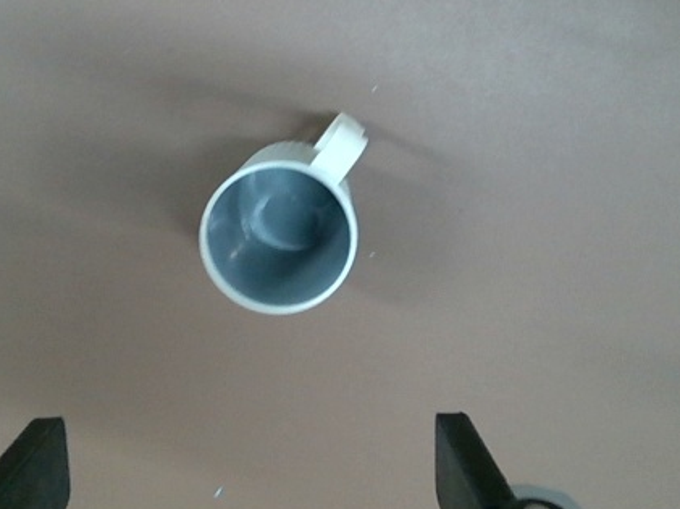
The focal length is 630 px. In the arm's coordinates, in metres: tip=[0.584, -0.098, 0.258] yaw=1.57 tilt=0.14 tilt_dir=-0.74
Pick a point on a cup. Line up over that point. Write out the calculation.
Cup: at (278, 225)
Going straight down, the gripper lands at: (312, 199)
Offset right in the image: about -0.023 m
Offset up in the image: about -0.018 m
Image right, in the arm's axes = (cos(yaw), sin(yaw)) = (cos(1.57), sin(1.57)) = (0.001, 1.000)
Image up, in the arm's axes = (-sin(yaw), cos(yaw)) = (-1.000, 0.001)
Move = offset right * image right + offset up * image up = -0.023 * (0.001, 1.000) + (-0.018) * (-1.000, 0.001) = (0.018, -0.023) m
New position = tip + move = (0.584, -0.098) + (0.018, -0.023) = (0.602, -0.121) m
Distance to move = sqrt(0.018^2 + (-0.023)^2) = 0.029 m
Lined up already (within 0.02 m)? 0.029 >= 0.02, so no
